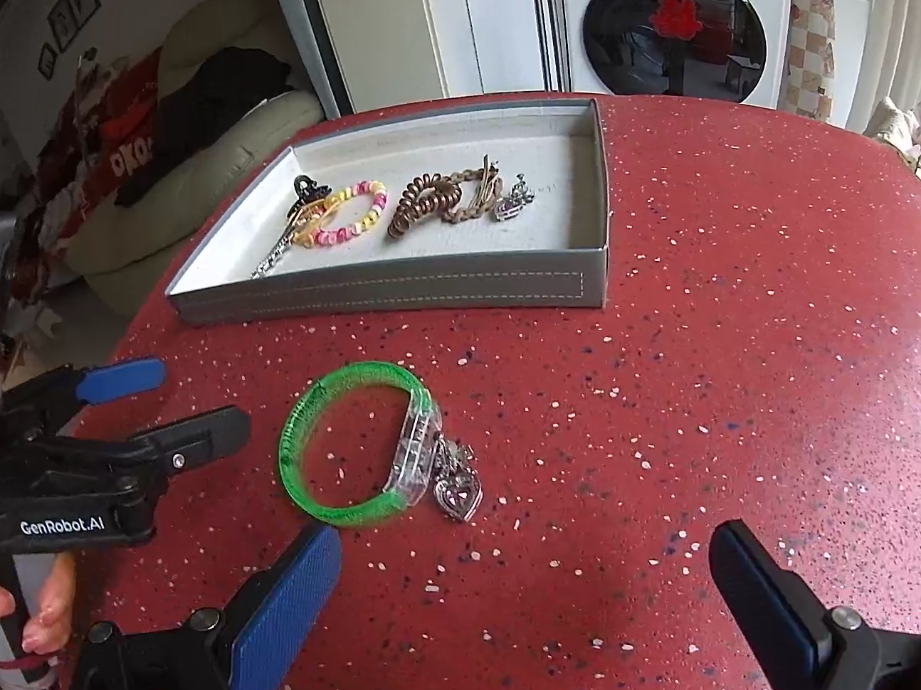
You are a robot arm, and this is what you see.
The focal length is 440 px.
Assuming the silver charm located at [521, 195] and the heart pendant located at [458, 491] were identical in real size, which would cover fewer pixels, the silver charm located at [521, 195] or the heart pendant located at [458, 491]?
the silver charm
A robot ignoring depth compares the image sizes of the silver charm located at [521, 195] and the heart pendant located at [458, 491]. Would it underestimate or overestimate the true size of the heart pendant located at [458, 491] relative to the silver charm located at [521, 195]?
overestimate
